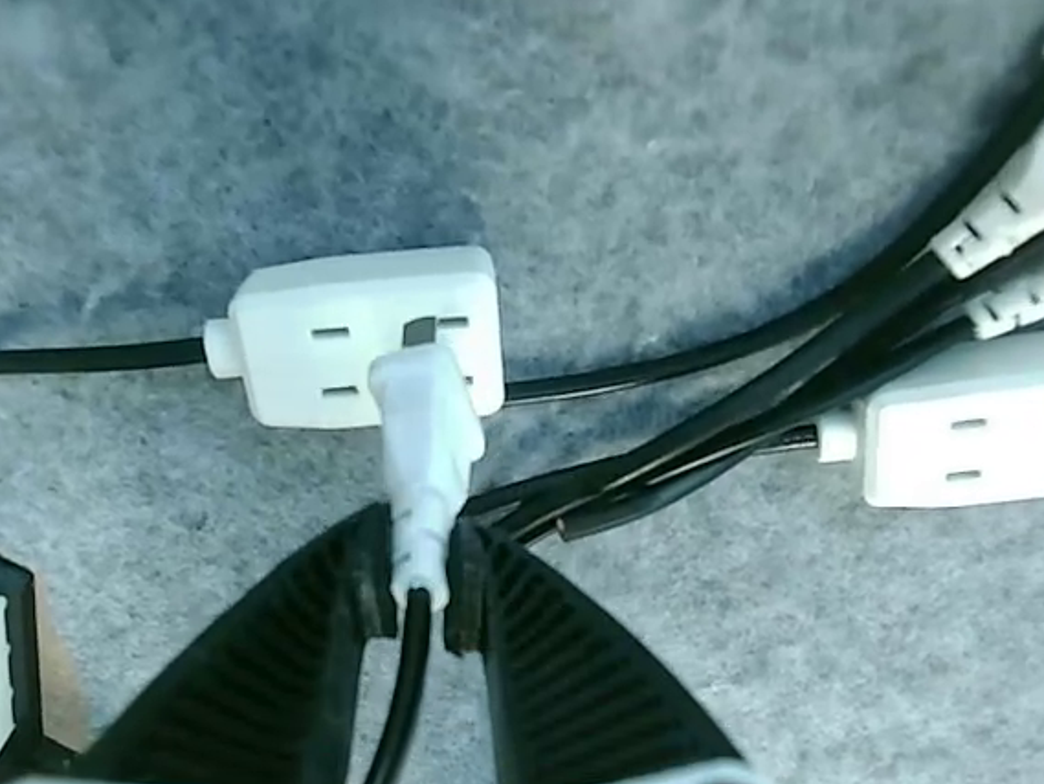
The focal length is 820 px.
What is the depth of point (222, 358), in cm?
16.3
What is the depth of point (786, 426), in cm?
17.1
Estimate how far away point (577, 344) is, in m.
0.178
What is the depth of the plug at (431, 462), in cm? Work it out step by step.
Physical span ≈ 4.2 cm
Endpoints: (419, 346), (447, 604)
Span in pixels = √((447 - 419)² + (604 - 346)²) = 260 px
Distance = focal length · physical span / span in pixels = 820 · 4.2 / 260 = 13.2 cm
